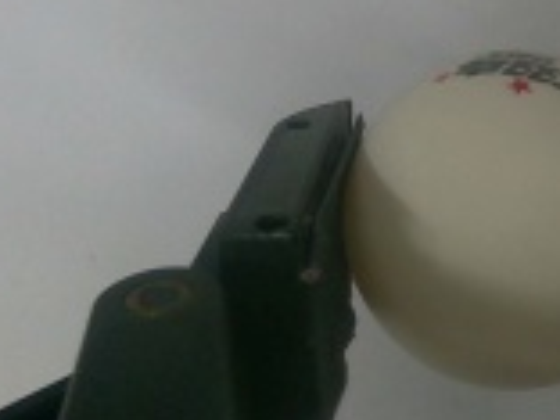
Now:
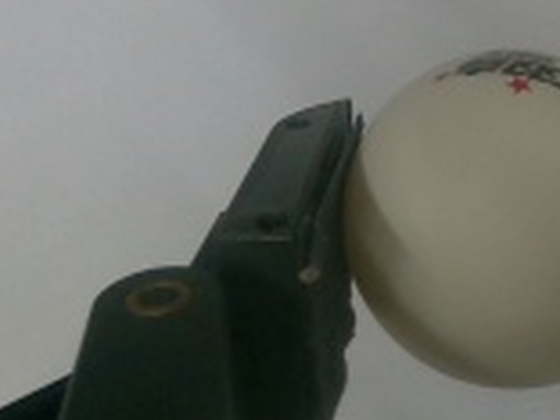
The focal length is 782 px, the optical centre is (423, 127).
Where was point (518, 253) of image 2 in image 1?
moved
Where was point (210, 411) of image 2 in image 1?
on the gripper
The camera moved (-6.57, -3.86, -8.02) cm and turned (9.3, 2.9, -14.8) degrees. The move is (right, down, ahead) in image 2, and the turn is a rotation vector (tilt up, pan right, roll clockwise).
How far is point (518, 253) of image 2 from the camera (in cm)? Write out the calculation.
Match in image 1: it moved, so can't triangulate
Depth by eye ≈ 7.4 cm
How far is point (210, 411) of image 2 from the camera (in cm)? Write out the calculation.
Match in image 1: it moves with the camera, so can't triangulate
Depth by eye ≈ 5.7 cm
